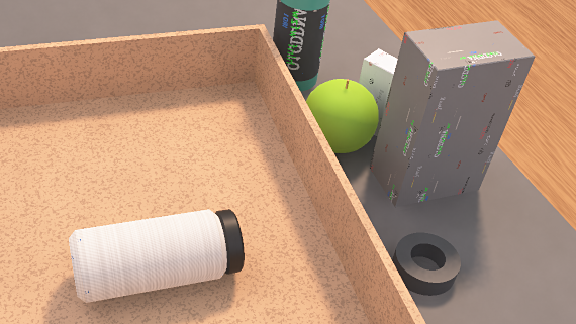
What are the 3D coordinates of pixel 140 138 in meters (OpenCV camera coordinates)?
(-0.157, -0.025, 0.745)

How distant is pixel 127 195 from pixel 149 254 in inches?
5.34

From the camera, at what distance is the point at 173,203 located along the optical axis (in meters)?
0.680

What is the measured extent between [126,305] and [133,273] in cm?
4.4

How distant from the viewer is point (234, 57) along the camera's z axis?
81.0 centimetres

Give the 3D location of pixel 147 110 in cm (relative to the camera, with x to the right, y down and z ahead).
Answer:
(-15.7, -5.7, 78.1)

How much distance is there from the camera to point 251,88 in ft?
2.730

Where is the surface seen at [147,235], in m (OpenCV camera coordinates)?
(-0.115, 0.060, 0.567)

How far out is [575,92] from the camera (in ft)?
8.301

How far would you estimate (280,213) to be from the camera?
68.6 cm

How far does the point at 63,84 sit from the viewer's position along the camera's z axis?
0.761 m

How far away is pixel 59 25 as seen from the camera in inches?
35.15

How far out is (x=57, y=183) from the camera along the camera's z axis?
68.3cm

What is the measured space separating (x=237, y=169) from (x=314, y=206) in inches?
3.61

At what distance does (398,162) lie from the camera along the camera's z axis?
691 mm
